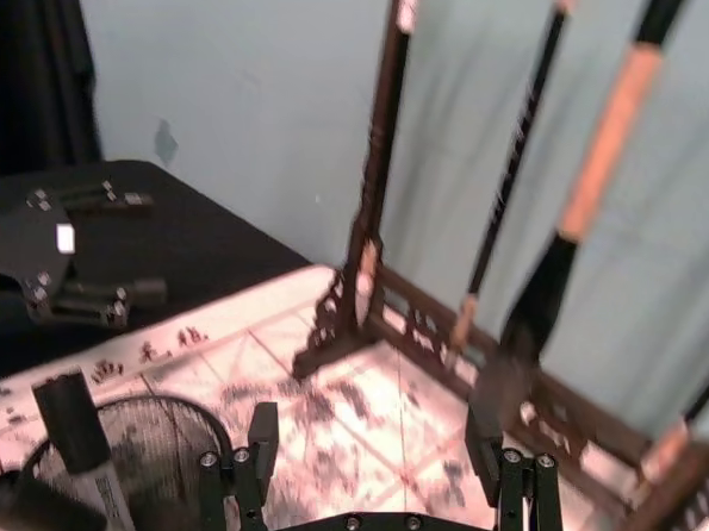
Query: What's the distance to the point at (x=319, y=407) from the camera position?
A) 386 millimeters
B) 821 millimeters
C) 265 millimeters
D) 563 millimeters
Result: A
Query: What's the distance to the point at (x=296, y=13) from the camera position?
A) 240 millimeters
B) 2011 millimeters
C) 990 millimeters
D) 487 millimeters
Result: D
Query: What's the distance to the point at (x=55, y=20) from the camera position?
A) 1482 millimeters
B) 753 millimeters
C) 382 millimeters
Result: B
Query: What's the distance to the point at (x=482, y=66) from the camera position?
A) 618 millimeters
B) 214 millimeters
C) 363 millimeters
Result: C
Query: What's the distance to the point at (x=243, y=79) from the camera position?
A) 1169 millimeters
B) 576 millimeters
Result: B
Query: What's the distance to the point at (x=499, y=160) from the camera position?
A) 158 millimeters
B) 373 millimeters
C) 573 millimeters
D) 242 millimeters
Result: B
